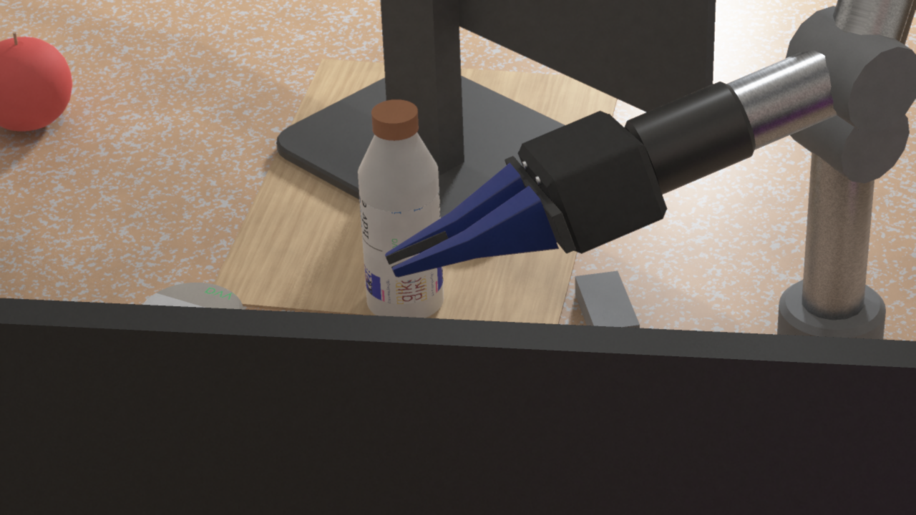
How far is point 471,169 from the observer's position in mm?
1643

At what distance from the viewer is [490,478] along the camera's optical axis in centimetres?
105.4

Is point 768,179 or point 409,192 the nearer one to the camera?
point 409,192

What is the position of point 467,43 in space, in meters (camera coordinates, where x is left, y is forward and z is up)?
(-0.008, 1.824, 0.175)

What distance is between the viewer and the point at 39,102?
1696mm

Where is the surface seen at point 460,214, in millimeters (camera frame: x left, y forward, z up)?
(-1, 1255, 24)

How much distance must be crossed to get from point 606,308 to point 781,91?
295mm

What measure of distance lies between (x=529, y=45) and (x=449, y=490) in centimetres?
54.9

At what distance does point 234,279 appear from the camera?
155.5 cm

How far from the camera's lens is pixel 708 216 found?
5.262 ft

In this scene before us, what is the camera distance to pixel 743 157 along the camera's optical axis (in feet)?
4.083

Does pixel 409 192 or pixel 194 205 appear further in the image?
pixel 194 205

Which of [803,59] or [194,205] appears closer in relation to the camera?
[803,59]

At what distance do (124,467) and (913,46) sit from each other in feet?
3.053

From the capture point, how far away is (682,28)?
1.425 m

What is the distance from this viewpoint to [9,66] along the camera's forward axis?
1.689 meters

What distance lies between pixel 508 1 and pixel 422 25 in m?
0.072

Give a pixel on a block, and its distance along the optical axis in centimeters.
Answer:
(605, 300), 149.7 centimeters
